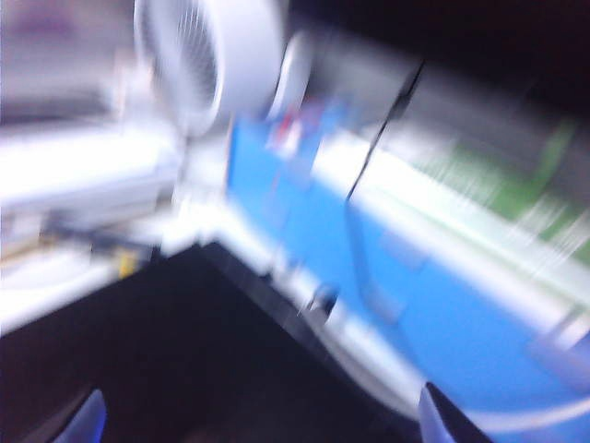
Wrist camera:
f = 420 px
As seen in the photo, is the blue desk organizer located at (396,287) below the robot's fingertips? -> No.
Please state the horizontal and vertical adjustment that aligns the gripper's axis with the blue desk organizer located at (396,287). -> 8.7 centimeters to the right and 15.4 centimeters down.
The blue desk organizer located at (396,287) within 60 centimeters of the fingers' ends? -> Yes.
